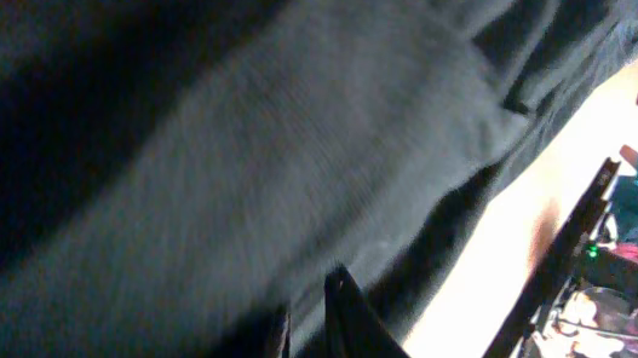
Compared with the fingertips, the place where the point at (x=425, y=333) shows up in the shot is lower.
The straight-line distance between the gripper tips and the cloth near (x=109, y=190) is 5 cm.
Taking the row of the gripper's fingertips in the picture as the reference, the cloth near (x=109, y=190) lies above it.
